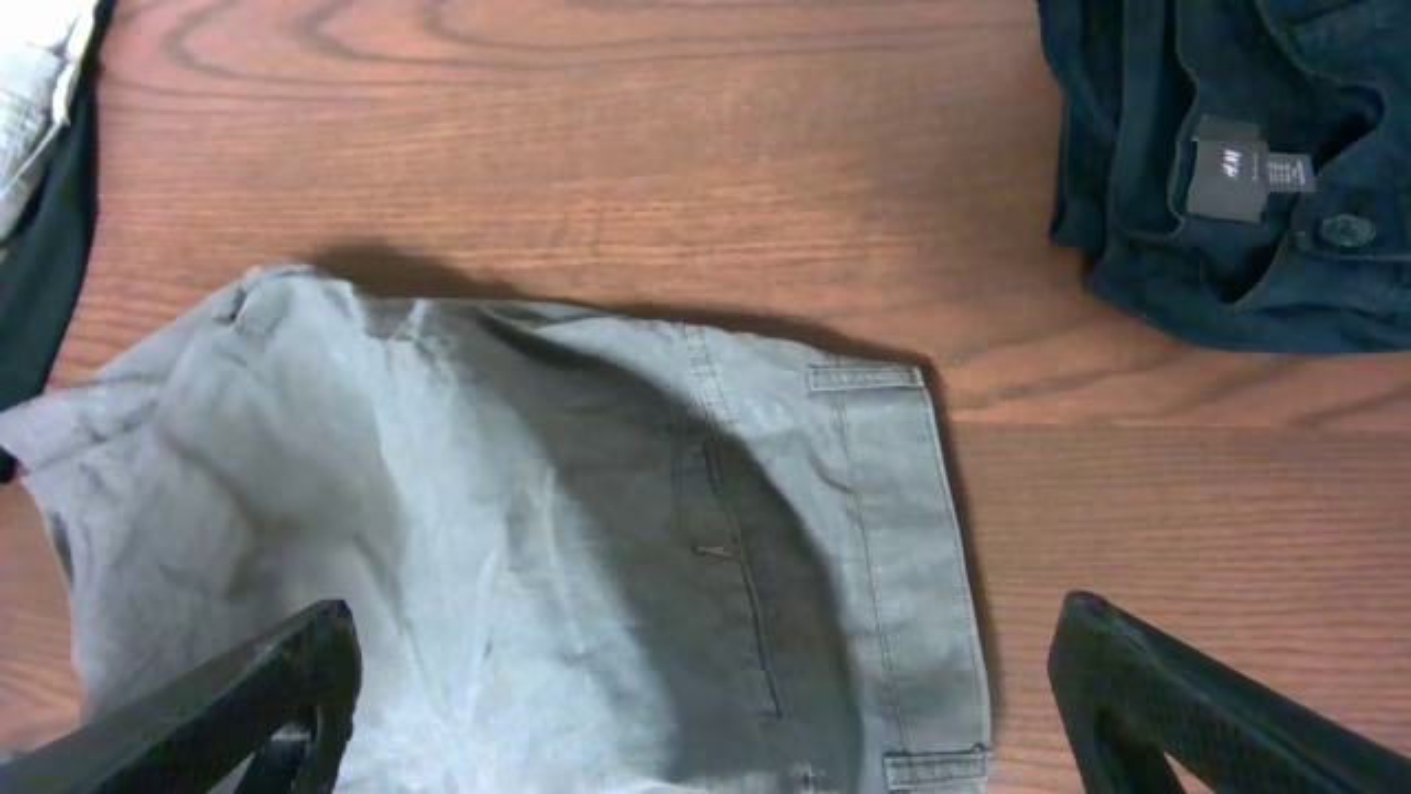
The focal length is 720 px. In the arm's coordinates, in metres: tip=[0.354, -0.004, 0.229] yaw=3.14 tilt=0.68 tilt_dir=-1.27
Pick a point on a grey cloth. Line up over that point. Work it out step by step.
Grey cloth: at (614, 508)
Spot straight below the gripper: (820, 587)
Gap right in the image ≈ -0.072 m
Gap up in the image ≈ 0.030 m
Image right, in the arm's axes = (cos(yaw), sin(yaw)) = (cos(3.14), sin(3.14)) = (-1.000, 0.002)
Image up, in the arm's axes = (-sin(yaw), cos(yaw)) = (-0.002, -1.000)
Move = gap right · image right + gap up · image up = -0.072 · (-1.000, 0.002) + 0.030 · (-0.002, -1.000) = (0.072, -0.030) m
Target = tip + move = (0.354, -0.004) + (0.072, -0.030) = (0.426, -0.034) m
Distance to move = √(0.072² + (-0.030)²) = 0.078 m
Lined up to begin with (within 0.02 m)? 0.078 ≥ 0.02, so no
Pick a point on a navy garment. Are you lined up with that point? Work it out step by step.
Navy garment: at (1290, 283)
Spot straight below the gripper: (820, 587)
Gap right in the image ≈ 0.182 m
Gap up in the image ≈ 0.116 m
Image right, in the arm's axes = (cos(yaw), sin(yaw)) = (cos(3.14), sin(3.14)) = (-1.000, 0.002)
Image up, in the arm's axes = (-sin(yaw), cos(yaw)) = (-0.002, -1.000)
Move = gap right · image right + gap up · image up = 0.182 · (-1.000, 0.002) + 0.116 · (-0.002, -1.000) = (-0.182, -0.116) m
Target = tip + move = (0.354, -0.004) + (-0.182, -0.116) = (0.172, -0.120) m
Distance to move = √((-0.182)² + (-0.116)²) = 0.216 m
Lined up (within 0.02 m)? 0.216 ≥ 0.02, so no
